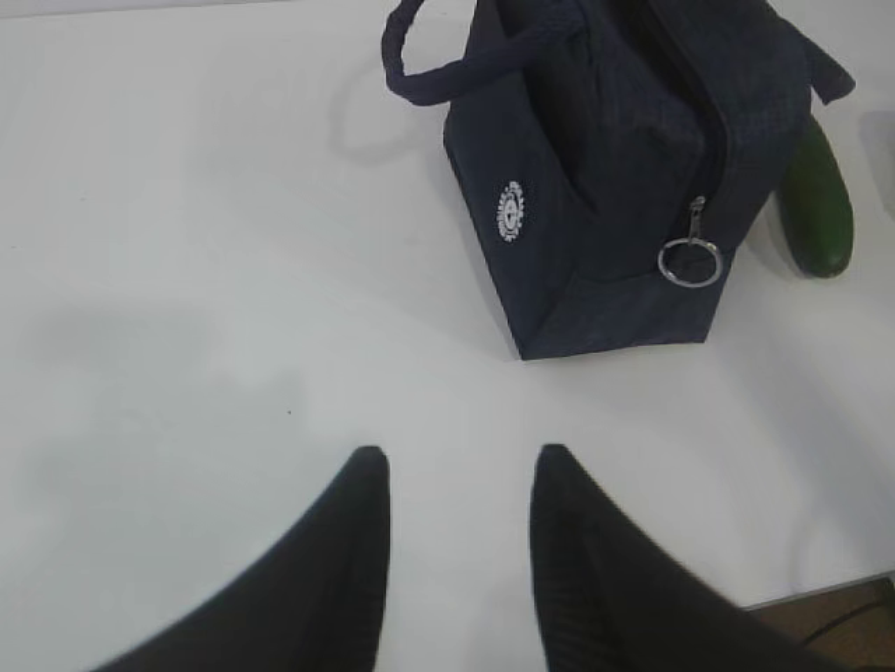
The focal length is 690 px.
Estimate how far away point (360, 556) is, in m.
0.089
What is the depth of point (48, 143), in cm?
47.8
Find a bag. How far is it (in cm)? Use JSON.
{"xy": [623, 133], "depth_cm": 28.5}
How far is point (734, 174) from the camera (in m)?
0.300
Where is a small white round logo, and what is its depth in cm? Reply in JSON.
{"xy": [511, 209], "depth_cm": 38.6}
